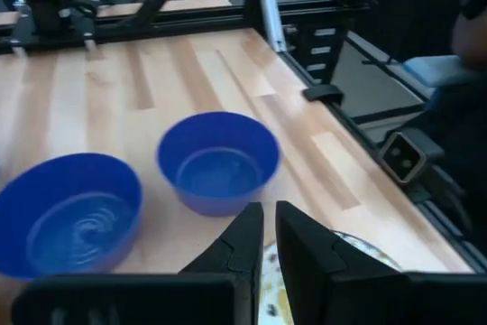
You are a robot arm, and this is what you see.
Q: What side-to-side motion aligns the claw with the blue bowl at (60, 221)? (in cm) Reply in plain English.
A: Approximately 19.0 cm left.
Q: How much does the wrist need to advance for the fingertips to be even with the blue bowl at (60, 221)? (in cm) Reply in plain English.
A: Around 14.9 cm forward.
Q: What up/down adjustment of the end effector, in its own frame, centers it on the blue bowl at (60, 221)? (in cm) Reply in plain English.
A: Approximately 9.2 cm down.
